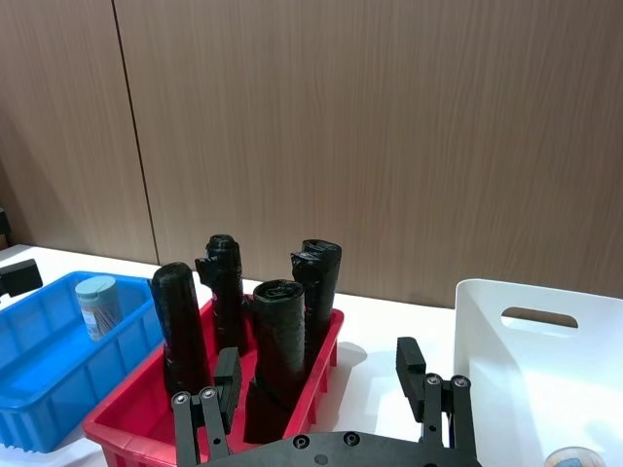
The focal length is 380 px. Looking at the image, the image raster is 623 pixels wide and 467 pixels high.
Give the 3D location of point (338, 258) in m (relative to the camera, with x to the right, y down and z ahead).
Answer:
(0.032, 0.027, 0.428)

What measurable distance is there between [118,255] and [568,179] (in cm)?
78.3

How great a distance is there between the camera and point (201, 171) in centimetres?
65.0

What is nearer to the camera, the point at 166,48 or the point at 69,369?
the point at 69,369

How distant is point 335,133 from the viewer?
0.56 metres

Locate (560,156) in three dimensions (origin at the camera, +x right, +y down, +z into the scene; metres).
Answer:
(0.317, -0.099, 0.481)

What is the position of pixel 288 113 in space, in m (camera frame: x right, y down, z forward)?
(-0.032, -0.180, 0.570)

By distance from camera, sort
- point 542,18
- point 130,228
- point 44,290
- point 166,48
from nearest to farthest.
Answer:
point 542,18
point 44,290
point 166,48
point 130,228

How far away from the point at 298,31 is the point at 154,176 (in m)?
0.35

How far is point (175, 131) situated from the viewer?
638mm

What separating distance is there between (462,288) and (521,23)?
0.32 m

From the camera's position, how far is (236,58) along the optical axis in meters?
0.56

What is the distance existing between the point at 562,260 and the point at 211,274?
471mm

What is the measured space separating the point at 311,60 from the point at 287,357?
1.314 ft

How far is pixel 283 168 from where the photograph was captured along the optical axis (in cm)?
60.5

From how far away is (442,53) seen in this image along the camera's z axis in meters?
0.48

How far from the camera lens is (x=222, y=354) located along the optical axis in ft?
0.50

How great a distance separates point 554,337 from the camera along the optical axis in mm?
440

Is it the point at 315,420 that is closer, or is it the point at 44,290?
the point at 315,420

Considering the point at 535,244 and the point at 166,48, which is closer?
the point at 535,244

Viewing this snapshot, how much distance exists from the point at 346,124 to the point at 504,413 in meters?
0.41

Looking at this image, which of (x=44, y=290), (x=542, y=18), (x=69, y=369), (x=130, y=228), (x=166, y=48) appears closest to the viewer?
(x=69, y=369)

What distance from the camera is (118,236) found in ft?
2.48
